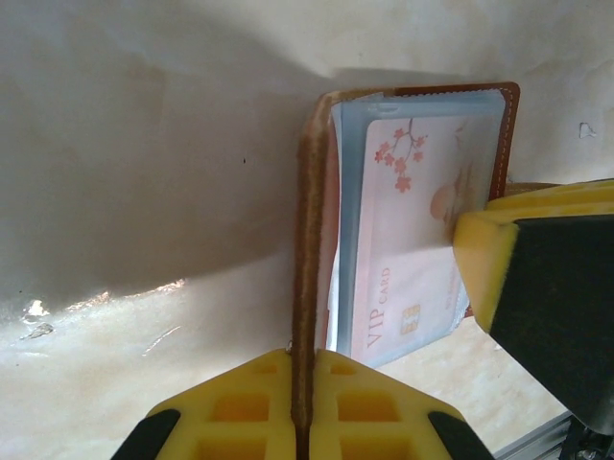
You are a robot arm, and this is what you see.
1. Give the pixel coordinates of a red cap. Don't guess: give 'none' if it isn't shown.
none
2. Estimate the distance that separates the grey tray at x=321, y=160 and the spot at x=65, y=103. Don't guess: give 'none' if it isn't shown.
none
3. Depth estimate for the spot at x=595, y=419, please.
95 millimeters.
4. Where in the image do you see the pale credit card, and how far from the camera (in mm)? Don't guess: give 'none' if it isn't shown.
x=413, y=221, 127 millimeters
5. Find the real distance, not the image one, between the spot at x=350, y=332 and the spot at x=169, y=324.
59 millimeters.
